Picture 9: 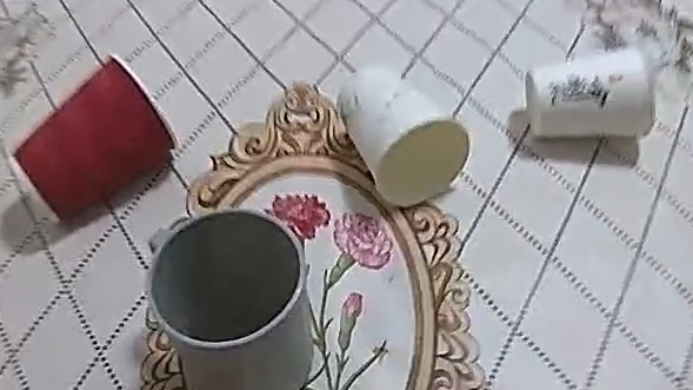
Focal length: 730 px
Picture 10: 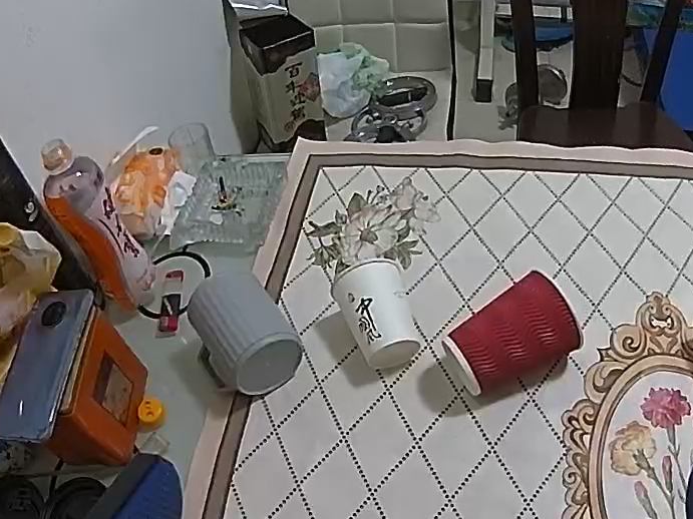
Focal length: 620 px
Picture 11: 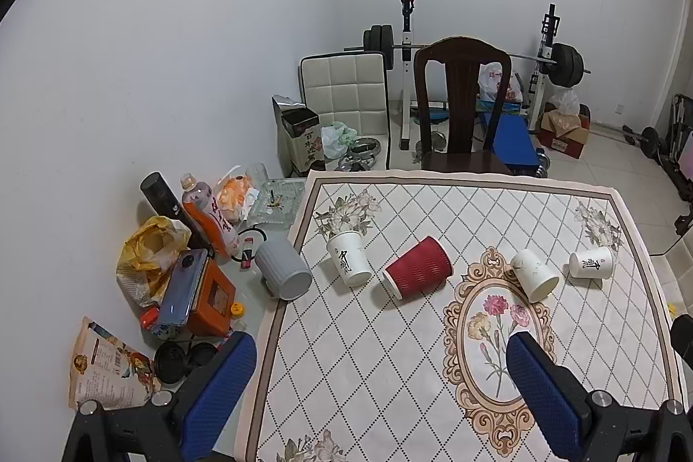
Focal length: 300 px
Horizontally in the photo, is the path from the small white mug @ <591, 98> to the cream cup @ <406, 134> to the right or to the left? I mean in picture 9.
left
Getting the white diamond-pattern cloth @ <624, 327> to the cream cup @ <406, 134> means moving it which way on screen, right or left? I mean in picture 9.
left
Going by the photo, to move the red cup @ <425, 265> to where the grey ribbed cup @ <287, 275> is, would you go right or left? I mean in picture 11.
left
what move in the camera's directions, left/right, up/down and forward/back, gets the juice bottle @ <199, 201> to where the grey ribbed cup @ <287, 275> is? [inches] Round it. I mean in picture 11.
7 to the right, 5 down, 0 forward
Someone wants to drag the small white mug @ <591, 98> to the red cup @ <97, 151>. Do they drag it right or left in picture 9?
left
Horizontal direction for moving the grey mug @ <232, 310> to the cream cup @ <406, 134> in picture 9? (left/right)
right
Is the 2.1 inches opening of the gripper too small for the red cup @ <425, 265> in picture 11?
yep
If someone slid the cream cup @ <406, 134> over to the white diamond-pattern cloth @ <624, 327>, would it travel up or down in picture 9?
down
